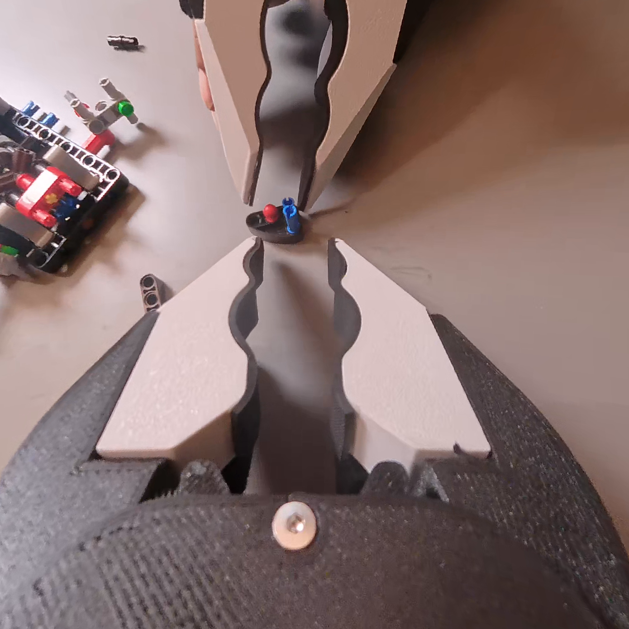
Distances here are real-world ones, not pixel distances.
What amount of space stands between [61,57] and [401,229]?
8.37 inches

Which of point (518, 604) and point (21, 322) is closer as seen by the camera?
point (518, 604)

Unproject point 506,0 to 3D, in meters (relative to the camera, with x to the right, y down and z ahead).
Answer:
(0.100, -0.164, 0.178)

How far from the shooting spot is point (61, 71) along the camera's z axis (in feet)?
0.601

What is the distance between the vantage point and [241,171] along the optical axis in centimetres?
13.5

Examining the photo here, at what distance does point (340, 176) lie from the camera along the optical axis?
0.538 feet

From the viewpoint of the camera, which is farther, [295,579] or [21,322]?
[21,322]

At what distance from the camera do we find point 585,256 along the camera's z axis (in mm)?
152

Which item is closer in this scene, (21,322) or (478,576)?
(478,576)

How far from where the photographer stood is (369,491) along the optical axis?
0.061m

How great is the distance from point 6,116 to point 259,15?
15.0cm

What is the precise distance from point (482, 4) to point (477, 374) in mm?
207

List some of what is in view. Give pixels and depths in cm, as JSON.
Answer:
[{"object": "dark pin", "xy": [124, 42], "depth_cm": 18.0}]

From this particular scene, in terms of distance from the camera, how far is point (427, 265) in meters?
0.154

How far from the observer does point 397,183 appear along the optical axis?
0.531 feet

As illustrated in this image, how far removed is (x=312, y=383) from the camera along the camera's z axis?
14.8cm

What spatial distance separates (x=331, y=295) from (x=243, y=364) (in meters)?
0.079

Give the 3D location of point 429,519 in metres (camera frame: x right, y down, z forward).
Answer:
(0.016, 0.028, 0.055)
